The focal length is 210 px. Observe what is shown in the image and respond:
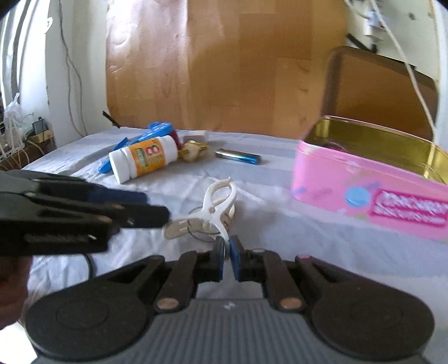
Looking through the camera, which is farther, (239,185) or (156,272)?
(239,185)

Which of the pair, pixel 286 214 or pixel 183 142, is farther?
pixel 183 142

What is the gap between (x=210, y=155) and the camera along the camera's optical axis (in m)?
0.36

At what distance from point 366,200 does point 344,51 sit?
15.26 inches

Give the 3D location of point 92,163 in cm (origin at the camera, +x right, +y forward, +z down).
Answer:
(-28.1, 36.4, -6.2)

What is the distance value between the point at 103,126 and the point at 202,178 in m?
0.63

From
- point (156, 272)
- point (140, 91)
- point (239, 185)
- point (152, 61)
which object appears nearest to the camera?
point (156, 272)

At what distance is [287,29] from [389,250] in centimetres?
48.1

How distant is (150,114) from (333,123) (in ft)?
1.69

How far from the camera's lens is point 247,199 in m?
0.23

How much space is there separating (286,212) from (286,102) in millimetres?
362

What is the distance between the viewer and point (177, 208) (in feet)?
0.73

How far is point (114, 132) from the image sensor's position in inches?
23.14

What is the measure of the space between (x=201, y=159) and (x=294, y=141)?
0.23 m

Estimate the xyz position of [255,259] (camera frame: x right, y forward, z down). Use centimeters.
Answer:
(1.3, 9.5, 3.1)

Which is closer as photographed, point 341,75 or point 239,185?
point 239,185

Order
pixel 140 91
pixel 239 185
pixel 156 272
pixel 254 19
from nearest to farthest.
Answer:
1. pixel 156 272
2. pixel 239 185
3. pixel 254 19
4. pixel 140 91

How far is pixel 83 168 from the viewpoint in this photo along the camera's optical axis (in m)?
0.34

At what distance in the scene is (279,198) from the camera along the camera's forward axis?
23.5 centimetres

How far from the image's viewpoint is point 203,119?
1.798 feet

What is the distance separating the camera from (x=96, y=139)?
1.801 feet

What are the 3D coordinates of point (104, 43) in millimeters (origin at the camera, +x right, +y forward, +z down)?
(-429, 487, -520)

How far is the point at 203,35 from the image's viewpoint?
0.41 meters
